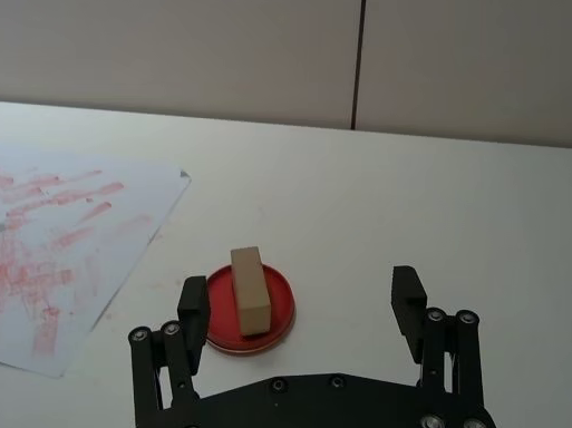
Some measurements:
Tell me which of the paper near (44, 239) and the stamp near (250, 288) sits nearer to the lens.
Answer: The stamp is nearer the lens.
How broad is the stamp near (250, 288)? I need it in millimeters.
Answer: 19 millimeters or so.
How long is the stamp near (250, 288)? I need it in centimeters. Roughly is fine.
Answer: My estimate is 5 centimeters.
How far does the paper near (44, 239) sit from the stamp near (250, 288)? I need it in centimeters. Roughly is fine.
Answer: The distance is about 20 centimeters.
